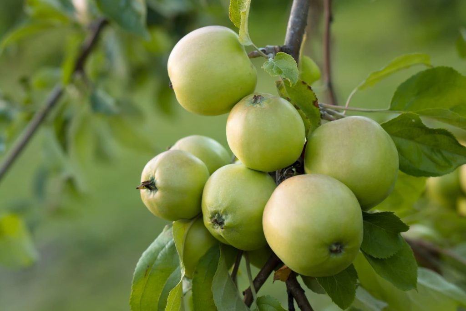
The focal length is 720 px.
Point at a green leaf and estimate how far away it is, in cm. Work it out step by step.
Pixel: (395, 68)
Endpoints: (357, 86), (426, 54)
Size in pixels = √((426 - 357)² + (86 - 54)²) = 76 px
Actual size ≈ 6.2 cm
Depth = focal length × actual size / size in pixels = 720 × 6.2 / 76 = 58.7 cm
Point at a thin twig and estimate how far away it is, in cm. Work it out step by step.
Pixel: (261, 277)
Endpoints: (244, 303), (276, 255)
Size in pixels = √((276 - 244)² + (303 - 255)²) = 58 px
Actual size ≈ 4.0 cm
Depth = focal length × actual size / size in pixels = 720 × 4.0 / 58 = 49.7 cm
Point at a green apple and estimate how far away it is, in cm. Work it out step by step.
Pixel: (313, 224)
Endpoints: (285, 180), (342, 270)
Size in pixels = √((342 - 285)² + (270 - 180)²) = 107 px
Actual size ≈ 6.5 cm
Depth = focal length × actual size / size in pixels = 720 × 6.5 / 107 = 43.7 cm
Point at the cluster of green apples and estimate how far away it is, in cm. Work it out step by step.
Pixel: (260, 151)
Endpoints: (169, 74), (361, 237)
Size in pixels = √((361 - 169)² + (237 - 74)²) = 252 px
Actual size ≈ 16.3 cm
Depth = focal length × actual size / size in pixels = 720 × 16.3 / 252 = 46.6 cm
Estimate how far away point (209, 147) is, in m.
0.54
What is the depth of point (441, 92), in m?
0.55
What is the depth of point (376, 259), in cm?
49.8
